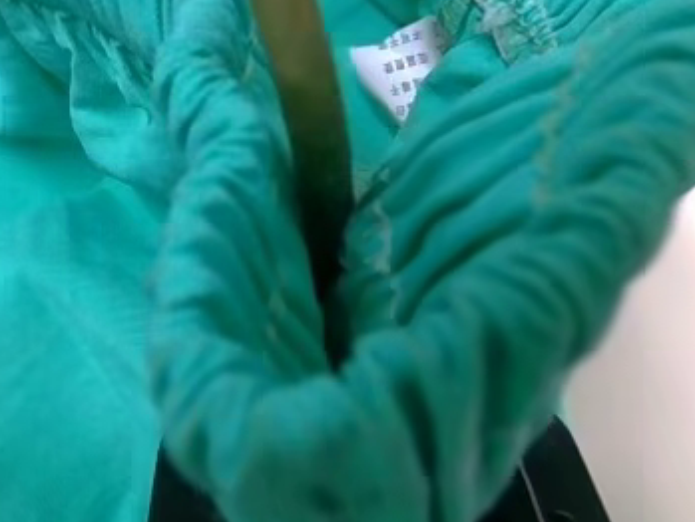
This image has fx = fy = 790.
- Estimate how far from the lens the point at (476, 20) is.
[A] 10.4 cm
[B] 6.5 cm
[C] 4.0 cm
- A
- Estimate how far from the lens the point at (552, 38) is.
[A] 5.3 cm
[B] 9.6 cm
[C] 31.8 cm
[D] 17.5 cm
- B
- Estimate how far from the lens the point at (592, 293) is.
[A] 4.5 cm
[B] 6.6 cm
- B
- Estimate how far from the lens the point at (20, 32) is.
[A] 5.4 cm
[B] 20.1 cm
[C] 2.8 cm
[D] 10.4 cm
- D
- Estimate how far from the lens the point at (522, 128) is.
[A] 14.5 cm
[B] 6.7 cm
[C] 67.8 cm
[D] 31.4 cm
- B
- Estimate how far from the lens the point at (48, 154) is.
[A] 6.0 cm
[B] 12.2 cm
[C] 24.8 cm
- B
